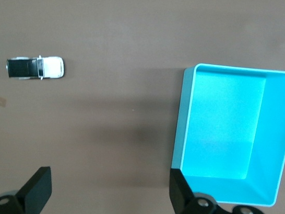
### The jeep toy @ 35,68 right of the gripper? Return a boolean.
False

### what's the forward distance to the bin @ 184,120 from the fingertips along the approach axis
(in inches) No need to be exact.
Roughly 12 inches.

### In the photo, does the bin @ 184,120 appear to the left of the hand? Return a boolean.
False

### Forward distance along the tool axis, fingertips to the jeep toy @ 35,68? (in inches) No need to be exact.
About 13 inches.

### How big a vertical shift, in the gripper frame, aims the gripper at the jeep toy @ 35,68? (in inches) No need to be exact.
Move 4 inches up.

